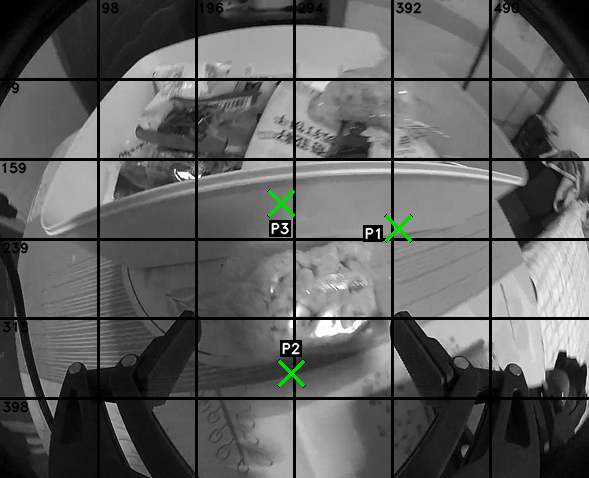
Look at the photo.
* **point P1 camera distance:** 0.14 m
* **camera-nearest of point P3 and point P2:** point P3
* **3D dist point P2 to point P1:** 0.12 m
